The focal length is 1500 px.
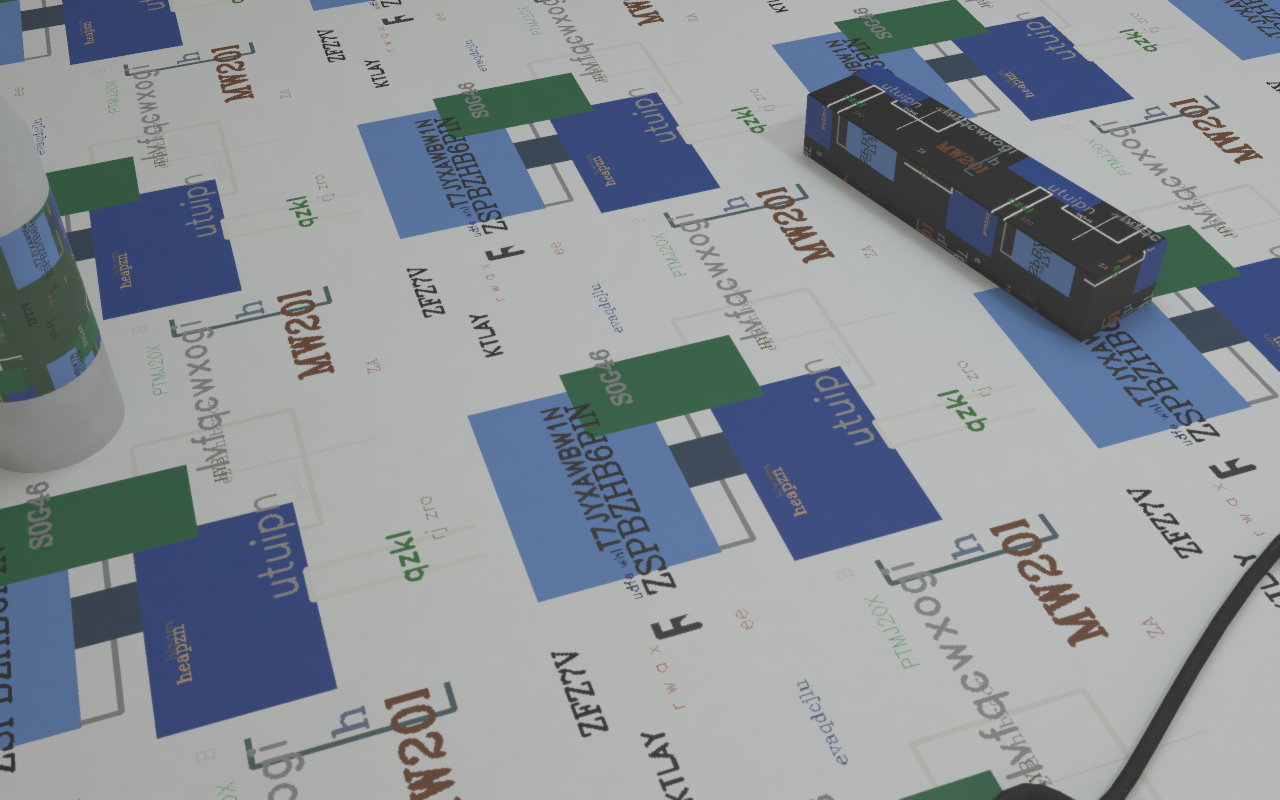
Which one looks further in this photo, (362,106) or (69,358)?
(362,106)

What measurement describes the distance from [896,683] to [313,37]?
0.543 metres

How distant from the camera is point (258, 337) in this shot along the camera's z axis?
67.9 centimetres

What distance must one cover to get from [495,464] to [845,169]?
257 mm

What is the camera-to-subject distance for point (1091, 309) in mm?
656

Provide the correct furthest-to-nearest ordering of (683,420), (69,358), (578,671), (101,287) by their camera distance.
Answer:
(101,287), (683,420), (69,358), (578,671)

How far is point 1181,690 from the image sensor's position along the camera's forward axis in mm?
524

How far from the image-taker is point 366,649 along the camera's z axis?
54.9cm

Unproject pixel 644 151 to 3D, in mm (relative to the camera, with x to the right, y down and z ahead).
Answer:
(2, -130, 784)

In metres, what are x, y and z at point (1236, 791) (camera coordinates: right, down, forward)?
(0.200, 0.131, 0.501)

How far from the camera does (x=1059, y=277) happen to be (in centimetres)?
66.1

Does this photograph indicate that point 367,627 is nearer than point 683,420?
Yes

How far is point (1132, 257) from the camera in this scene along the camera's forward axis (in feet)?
2.143

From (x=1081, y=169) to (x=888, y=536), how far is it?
280mm

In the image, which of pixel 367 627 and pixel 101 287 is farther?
pixel 101 287

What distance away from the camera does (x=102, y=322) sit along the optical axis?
2.259 feet

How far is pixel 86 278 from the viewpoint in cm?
71.3

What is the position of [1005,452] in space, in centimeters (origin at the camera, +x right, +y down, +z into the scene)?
(15.1, 2.2, 61.9)

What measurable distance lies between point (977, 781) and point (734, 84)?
1.477 feet

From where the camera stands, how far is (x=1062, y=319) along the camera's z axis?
0.671 meters

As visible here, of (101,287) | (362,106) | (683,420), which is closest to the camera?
(683,420)

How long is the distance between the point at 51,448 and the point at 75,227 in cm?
17.3

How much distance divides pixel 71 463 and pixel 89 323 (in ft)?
0.201
